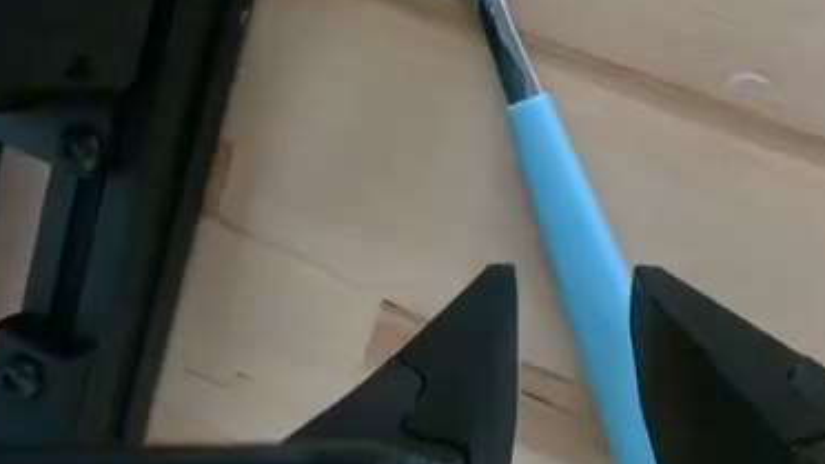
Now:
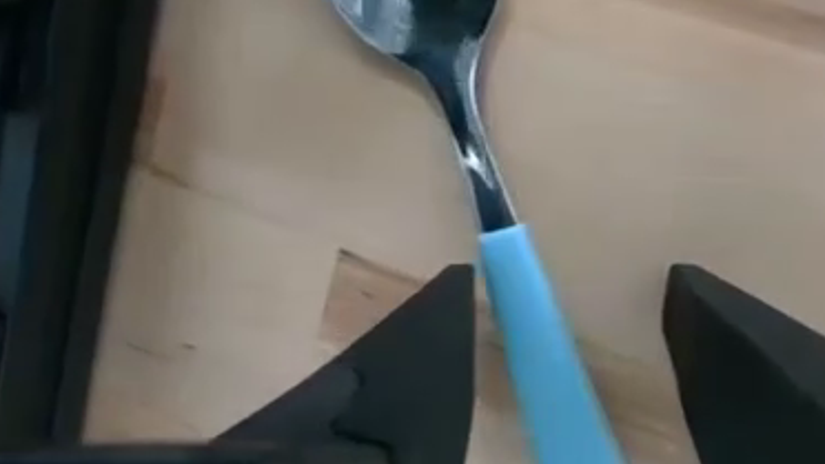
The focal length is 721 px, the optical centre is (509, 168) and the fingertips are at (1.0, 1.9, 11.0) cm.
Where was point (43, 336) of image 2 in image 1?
[120, 362]
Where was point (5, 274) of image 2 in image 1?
[97, 309]
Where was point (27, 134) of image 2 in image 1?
[123, 190]
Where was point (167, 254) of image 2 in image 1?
[227, 293]
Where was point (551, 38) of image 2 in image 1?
[577, 131]
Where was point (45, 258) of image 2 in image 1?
[128, 297]
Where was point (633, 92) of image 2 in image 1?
[643, 180]
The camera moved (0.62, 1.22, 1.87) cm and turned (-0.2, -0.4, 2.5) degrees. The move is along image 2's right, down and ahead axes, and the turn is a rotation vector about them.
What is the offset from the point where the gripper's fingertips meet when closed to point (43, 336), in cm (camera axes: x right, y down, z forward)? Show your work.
In image 1: (120, 362)
Lens distortion: small
Corrected for the turn = (120, 362) rotated by (0.2, 0.4, -2.5) degrees = (136, 375)
Shift in x = 136 - 43 = 93 px
Pixels from centre = 136 - 509 = -373 px
Depth = (focal length × move right - pixels from centre × move ahead) / shift = (721 × 0.62 - (-373) × 1.87) / 93 = (447.02 - (-697.51)) / 93 = 1144.53 / 93 = 12.3 cm
Right of the camera ≈ -8.1 cm
Down from the camera ≈ 2.9 cm
From the fingertips = (right, down, depth) - fingertips = (-8.1, 2.9, 12.3) - (1.0, 1.9, 11.0) = (-9.1, 1.0, 1.3) cm
Between the fingers? no
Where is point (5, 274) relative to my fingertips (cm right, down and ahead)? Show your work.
In image 1: (97, 309)
Lens distortion: small
Corrected for the turn = (97, 309) rotated by (0.2, 0.4, -2.5) degrees = (110, 323)
Shift in x = 110 - 5 = 105 px
Pixels from centre = 110 - 509 = -399 px
Depth = (focal length × move right - pixels from centre × move ahead) / shift = (721 × 0.62 - (-399) × 1.87) / 105 = (447.02 - (-746.13)) / 105 = 1193.15 / 105 = 11.4 cm
Right of the camera = (x - centre x) × depth / focal length = (5 - 509) × 11.4 / 721 = -8.0 cm
Down from the camera = (y - centre y) × depth / focal length = (274 - 168) × 11.4 / 721 = 1.7 cm
From the fingertips = (right, down, depth) - fingertips = (-8.0, 1.7, 11.4) - (1.0, 1.9, 11.0) = (-9.0, -0.2, 0.4) cm
Between the fingers? no
